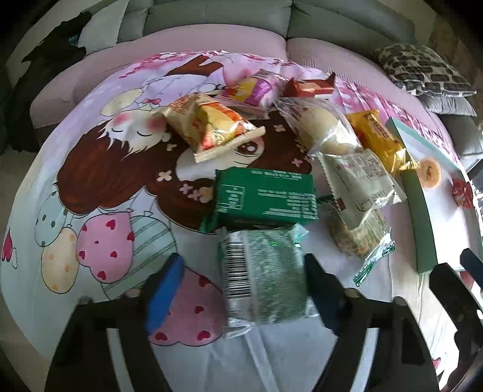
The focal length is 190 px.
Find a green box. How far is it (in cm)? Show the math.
Position in the image: (250, 196)
Opposite edges: (215, 195), (315, 200)
Apparent size = √((315 − 215)² + (200 − 195)²) = 100 px
Physical size ≈ 6.8 cm
Depth = focal length × physical size ÷ apparent size = 190 × 6.8 ÷ 100 = 12.9 cm
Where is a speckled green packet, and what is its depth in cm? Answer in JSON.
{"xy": [262, 264], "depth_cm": 10.0}
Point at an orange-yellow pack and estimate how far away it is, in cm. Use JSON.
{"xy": [374, 136], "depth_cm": 15.0}
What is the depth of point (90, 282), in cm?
10.2
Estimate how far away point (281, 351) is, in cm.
9.6
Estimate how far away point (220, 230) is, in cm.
12.9
